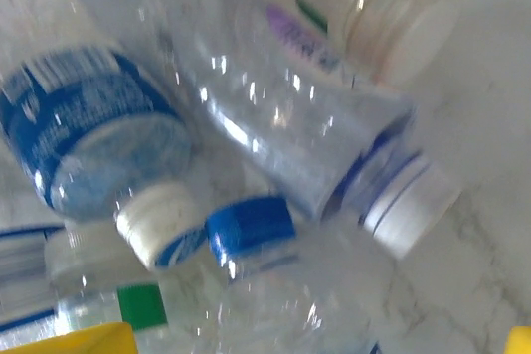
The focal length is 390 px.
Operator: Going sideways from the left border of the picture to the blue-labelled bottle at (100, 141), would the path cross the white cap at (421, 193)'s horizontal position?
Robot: No.
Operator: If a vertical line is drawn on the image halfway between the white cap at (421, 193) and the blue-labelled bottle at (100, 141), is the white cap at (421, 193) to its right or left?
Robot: Right.
